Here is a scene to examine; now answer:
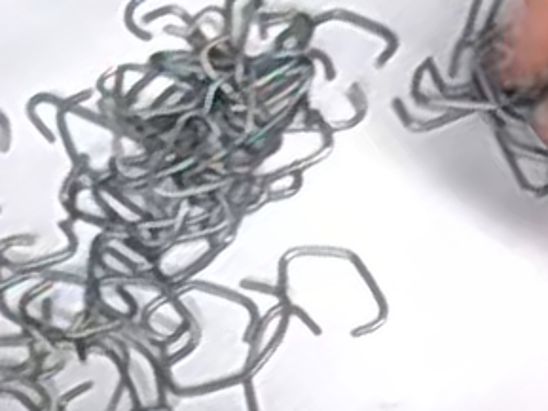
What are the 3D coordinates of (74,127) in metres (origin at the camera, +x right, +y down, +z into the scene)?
(-0.054, -0.021, 0.352)

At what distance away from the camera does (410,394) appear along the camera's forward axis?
327 millimetres

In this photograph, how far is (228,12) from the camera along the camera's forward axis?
35.9 centimetres

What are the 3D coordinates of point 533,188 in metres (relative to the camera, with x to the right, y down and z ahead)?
(0.069, -0.004, 0.343)

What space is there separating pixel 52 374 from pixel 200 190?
0.202 feet

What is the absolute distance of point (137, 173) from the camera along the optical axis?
34.5 centimetres

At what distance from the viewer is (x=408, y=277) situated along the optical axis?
13.29 inches

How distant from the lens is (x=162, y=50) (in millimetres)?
357

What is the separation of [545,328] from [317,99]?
0.09 meters

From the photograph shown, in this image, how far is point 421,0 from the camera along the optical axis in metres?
0.36

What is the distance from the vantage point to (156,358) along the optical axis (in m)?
0.33

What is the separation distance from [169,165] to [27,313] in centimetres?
5.4

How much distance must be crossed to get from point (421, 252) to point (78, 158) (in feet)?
0.31

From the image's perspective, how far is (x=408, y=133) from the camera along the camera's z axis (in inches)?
13.76

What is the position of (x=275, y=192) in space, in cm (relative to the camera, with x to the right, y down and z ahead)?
(0.0, -0.3, 34.6)

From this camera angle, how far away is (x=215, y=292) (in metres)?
0.34

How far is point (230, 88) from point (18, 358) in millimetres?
91

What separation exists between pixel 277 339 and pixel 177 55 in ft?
0.27
